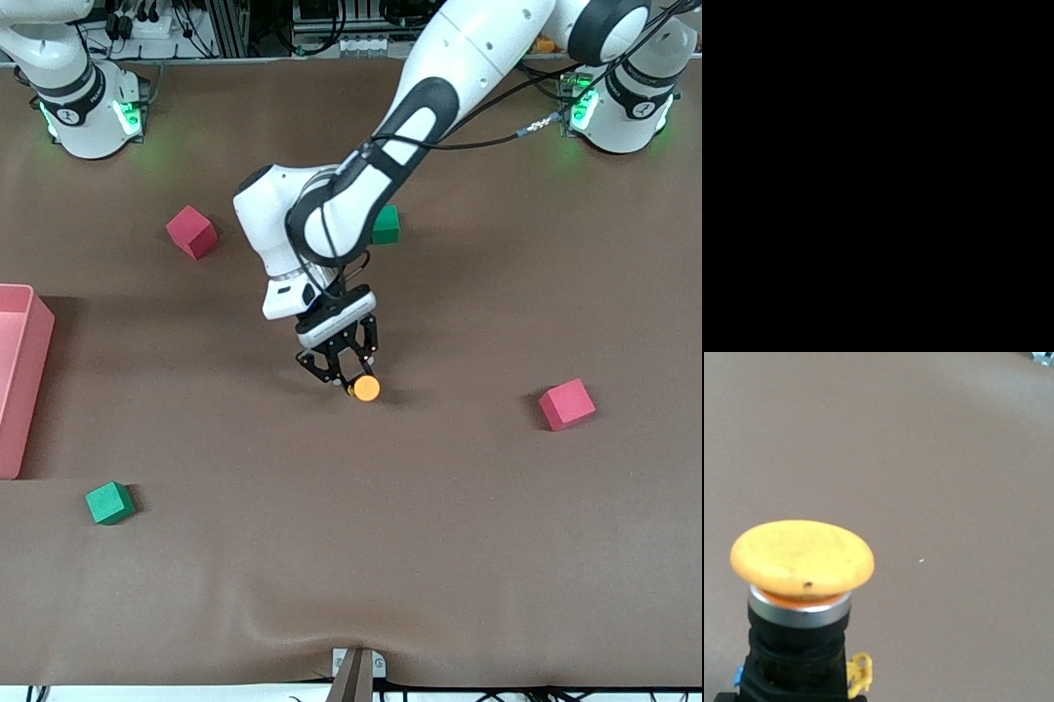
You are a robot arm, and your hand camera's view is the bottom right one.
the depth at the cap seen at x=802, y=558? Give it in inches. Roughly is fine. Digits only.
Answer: 4
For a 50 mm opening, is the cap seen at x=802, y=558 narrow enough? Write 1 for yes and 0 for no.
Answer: 1
